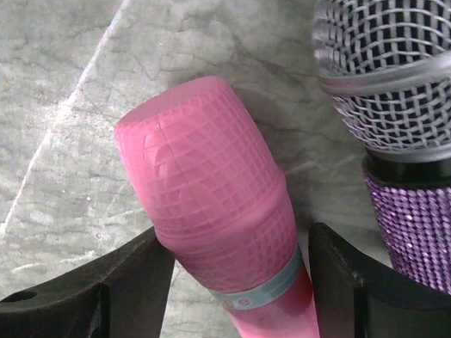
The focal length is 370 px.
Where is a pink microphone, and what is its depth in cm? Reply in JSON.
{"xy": [206, 175], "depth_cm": 10.4}
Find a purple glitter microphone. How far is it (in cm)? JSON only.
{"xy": [421, 42], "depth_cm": 7.4}
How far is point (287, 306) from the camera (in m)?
0.13
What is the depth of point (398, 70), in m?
0.08
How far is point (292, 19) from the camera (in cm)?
11.8
